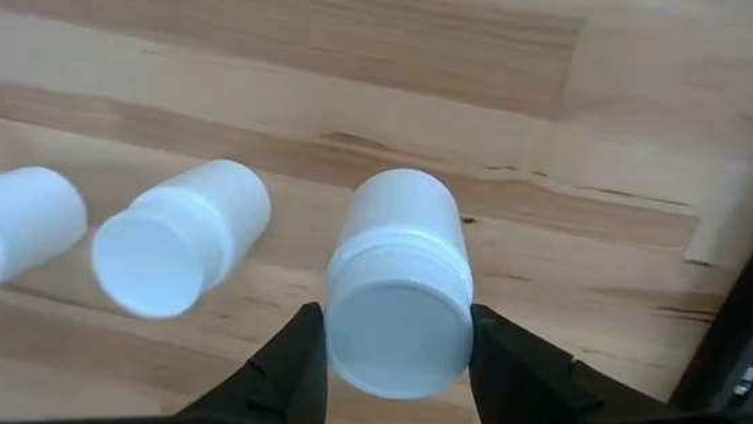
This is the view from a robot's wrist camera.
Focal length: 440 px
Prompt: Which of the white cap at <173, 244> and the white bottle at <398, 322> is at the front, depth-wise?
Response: the white bottle

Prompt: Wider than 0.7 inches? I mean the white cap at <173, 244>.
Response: yep

